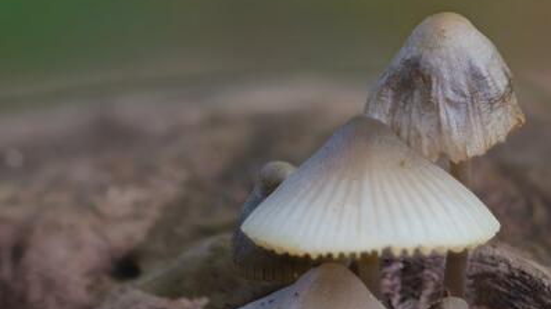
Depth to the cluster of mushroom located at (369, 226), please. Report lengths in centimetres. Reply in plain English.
It's 14.6 centimetres away.
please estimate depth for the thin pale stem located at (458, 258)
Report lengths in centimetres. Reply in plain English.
I'd estimate 17.3 centimetres.
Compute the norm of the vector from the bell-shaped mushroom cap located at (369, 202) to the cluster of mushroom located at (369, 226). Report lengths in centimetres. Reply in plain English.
approx 0.3 centimetres
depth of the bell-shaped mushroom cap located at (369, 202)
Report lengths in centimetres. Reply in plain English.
I'd say 14.9 centimetres.
